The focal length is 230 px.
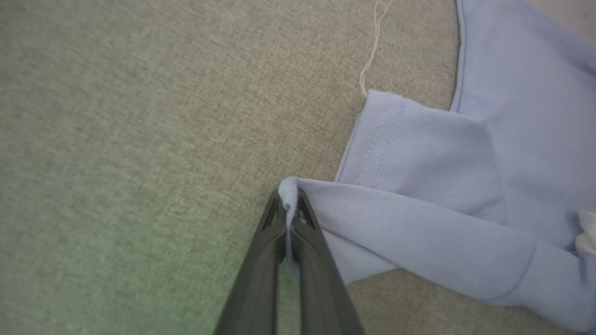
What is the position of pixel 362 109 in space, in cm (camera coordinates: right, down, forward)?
(3.4, -2.8, 12.0)

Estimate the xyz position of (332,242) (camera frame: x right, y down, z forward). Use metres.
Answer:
(0.016, 0.036, 0.103)

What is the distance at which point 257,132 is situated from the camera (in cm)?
10.4

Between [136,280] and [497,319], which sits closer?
[136,280]

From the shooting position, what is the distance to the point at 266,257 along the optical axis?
0.066 m

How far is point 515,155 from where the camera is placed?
0.138 m

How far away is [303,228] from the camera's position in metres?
0.074

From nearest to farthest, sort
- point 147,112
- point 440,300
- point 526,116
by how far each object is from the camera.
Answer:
point 147,112 < point 440,300 < point 526,116

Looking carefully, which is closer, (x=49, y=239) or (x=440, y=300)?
(x=49, y=239)

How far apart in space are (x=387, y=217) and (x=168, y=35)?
129mm

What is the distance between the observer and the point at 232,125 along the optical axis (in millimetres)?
102

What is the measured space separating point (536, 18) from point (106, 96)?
316mm

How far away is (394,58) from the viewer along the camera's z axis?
135 mm

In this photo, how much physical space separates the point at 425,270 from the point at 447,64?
0.128m

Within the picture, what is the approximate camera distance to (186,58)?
0.102m

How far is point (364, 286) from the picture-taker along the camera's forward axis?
0.107 meters

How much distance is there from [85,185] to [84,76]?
0.149 ft

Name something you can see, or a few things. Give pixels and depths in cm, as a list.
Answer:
- short sleeve [418,158]: 11.0 cm
